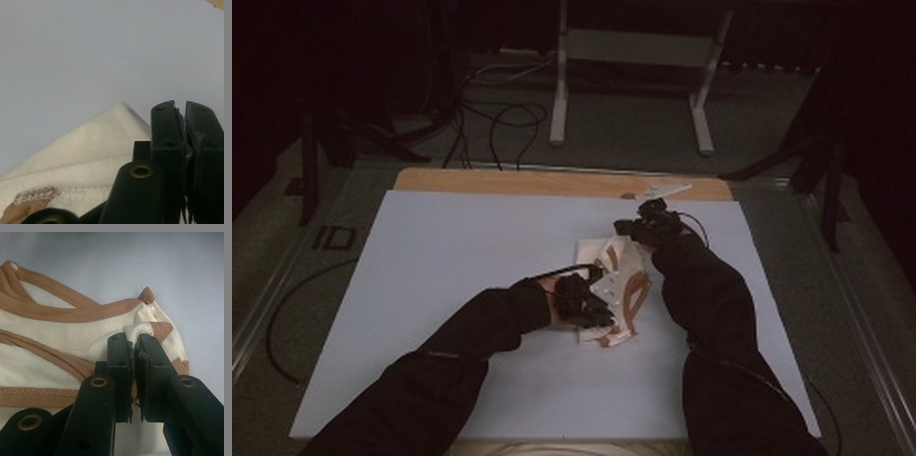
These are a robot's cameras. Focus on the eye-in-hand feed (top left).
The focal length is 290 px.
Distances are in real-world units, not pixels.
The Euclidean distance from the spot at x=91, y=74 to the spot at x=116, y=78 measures 2.1 cm.
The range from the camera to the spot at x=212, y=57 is 21.6 cm.
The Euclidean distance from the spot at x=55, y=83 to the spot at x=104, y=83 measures 3.8 cm.
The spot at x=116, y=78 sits 22.1 cm from the camera.
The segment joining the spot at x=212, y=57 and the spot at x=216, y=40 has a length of 2.0 cm.
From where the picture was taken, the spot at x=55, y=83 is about 22.8 cm away.
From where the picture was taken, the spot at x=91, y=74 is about 22.7 cm away.
